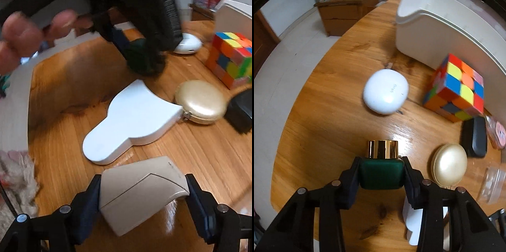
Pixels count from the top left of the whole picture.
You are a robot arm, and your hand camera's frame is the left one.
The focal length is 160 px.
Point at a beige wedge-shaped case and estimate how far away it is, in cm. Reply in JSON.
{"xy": [142, 201], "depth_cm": 9.1}
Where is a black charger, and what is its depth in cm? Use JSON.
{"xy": [247, 110], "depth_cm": 12.9}
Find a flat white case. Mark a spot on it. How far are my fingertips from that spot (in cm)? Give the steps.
Where the fingertips would meet: at (146, 179), depth ≈ 12.9 cm
Flat white case: at (134, 119), depth ≈ 12.9 cm
Ahead = object depth - fingertip depth = 12.9 - 12.9 = 0.0 cm
Right of the fingertips ≈ -0.9 cm
Down from the fingertips ≈ -5.0 cm
Distance = sqrt(ahead^2 + right^2 + down^2) = sqrt(0.0^2 + (-0.9)^2 + (-5.0)^2) = 5.1 cm
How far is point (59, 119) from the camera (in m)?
0.157
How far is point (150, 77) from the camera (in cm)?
18.2
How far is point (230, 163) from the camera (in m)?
0.129
